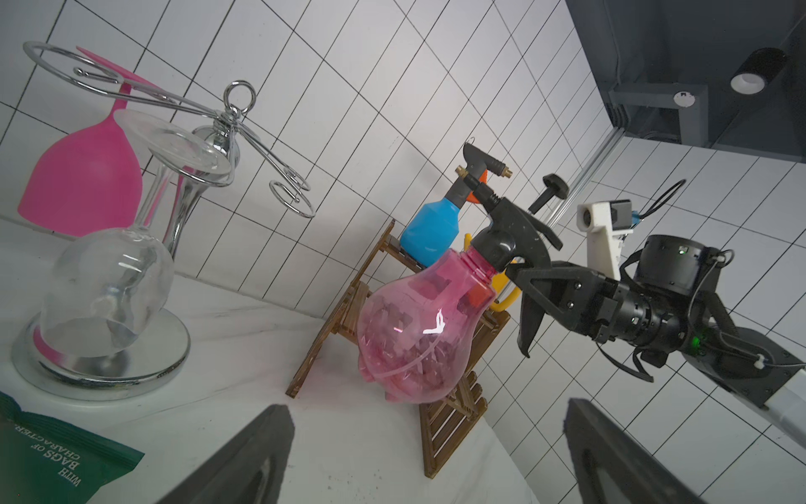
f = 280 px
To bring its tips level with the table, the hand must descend 30.4 centimeters.
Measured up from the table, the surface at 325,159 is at 29.8 centimeters.
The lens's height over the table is 35.8 centimeters.
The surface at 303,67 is 39.8 centimeters above the table.
